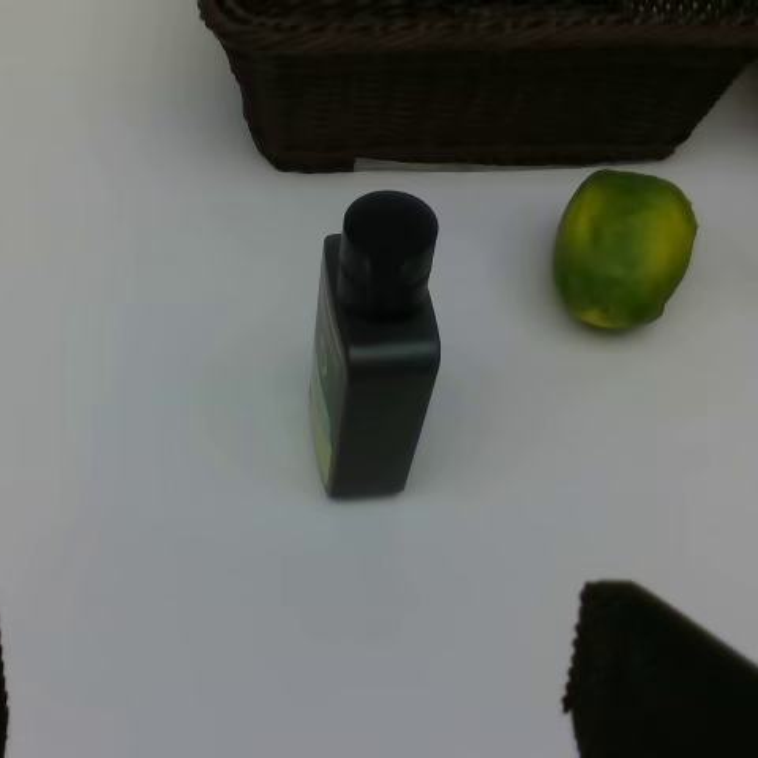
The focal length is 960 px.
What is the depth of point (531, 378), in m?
0.453
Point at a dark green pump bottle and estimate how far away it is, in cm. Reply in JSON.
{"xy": [375, 371], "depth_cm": 33.7}
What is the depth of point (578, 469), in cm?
42.3
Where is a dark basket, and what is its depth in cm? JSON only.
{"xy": [476, 95], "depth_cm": 48.2}
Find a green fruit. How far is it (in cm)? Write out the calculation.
Location: (624, 250)
Edge pixels: (605, 329), (640, 174)
Apparent size = √((640 - 605)² + (329 - 174)²) = 159 px
Actual size ≈ 7.8 cm
Depth = focal length × actual size / apparent size = 960 × 7.8 / 159 = 47.1 cm
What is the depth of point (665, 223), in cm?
43.6
